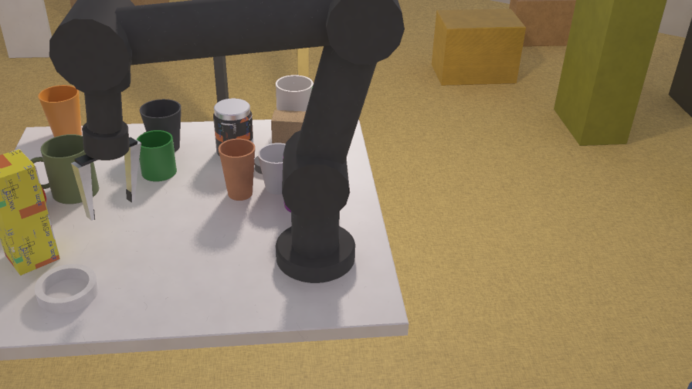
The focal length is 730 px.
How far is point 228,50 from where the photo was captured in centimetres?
104.8

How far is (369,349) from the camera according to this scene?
2.228 metres

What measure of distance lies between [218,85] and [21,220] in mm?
1739

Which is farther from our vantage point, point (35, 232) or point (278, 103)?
point (278, 103)

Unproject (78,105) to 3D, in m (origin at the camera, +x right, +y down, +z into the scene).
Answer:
(-0.597, -0.199, 1.620)

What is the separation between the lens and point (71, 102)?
5.222 feet

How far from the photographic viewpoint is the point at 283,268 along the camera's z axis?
128.2cm

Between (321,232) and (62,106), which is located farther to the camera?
(62,106)

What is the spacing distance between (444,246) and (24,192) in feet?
5.612

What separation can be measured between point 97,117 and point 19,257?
12.80 inches

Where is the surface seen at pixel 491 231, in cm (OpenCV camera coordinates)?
(54.8, 13.8, 273.2)

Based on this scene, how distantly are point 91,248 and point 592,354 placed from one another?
1.566 m

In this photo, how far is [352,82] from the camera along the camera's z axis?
1084 mm

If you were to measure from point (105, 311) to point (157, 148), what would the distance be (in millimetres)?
398

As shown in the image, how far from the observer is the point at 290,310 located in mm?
1213

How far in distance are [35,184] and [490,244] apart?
180.6cm

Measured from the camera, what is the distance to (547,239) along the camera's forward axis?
8.846 feet

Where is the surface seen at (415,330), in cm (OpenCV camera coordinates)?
(21.9, 43.1, 229.7)

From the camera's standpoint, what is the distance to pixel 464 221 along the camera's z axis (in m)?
2.776

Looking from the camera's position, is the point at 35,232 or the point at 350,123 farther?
the point at 35,232

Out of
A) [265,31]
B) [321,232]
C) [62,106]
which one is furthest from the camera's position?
[62,106]

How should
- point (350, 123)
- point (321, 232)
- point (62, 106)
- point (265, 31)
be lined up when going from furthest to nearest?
1. point (62, 106)
2. point (321, 232)
3. point (350, 123)
4. point (265, 31)

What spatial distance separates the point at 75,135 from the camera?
57.47 inches
